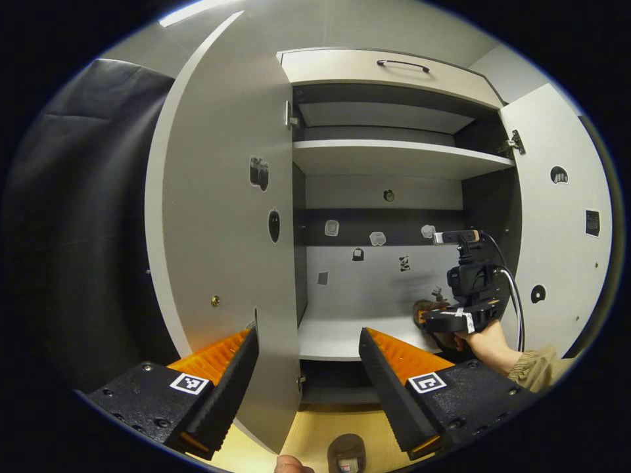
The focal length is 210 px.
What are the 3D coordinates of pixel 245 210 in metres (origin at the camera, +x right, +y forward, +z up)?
(-0.061, 0.176, 0.026)

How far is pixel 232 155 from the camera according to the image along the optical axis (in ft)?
0.487

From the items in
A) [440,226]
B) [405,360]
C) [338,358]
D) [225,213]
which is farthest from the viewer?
[440,226]

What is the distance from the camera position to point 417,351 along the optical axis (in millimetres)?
98

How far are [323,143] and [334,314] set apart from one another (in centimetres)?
50.5

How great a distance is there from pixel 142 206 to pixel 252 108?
1.956 ft

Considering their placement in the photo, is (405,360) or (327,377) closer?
(405,360)

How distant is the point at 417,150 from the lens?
333 mm

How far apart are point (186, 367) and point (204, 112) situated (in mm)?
175

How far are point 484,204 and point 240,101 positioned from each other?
0.599 meters

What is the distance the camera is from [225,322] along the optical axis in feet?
0.432

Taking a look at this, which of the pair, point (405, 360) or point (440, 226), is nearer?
point (405, 360)

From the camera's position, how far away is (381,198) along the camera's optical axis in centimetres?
59.1

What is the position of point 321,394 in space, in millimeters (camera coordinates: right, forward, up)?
(19, 424, -493)

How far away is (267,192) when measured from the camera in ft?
0.762

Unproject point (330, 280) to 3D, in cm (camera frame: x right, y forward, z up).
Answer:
(4.9, 64.3, -15.7)

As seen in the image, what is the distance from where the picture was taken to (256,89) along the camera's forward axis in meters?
0.177

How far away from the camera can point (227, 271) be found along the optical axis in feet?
0.471

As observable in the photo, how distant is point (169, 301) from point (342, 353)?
398mm

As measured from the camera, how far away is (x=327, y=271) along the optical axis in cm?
64.4

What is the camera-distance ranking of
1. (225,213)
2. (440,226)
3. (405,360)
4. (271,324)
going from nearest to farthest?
(405,360), (225,213), (271,324), (440,226)

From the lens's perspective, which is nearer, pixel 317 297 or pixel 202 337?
pixel 202 337

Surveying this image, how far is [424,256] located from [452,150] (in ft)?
1.255
